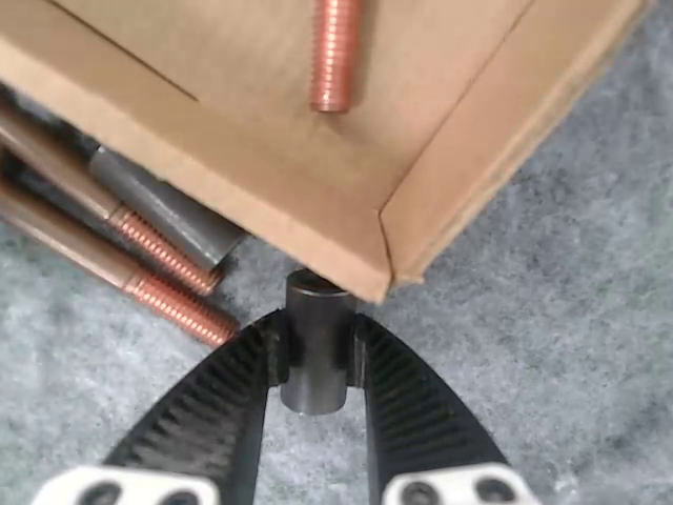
1. Does the gap between the lens and the dark sleeve at (317, 369) exceed 6 cm?
A) No
B) Yes
B
2. Does the gap between the lens and the bolt at (331, 54) exceed 7.4 cm?
A) No
B) Yes
B
3. Does the gap between the lens and the cardboard box at (317, 225) exceed 3.9 cm?
A) Yes
B) No
A
4. Does the gap between the lens and the point at (320, 54) exceed 7 cm?
A) No
B) Yes
B
5. Does the gap between the lens and the point at (512, 411) exceed 20 cm?
A) No
B) Yes
A
6. Does the gap between the lens and the point at (357, 66) exceed 8.8 cm?
A) No
B) Yes
B
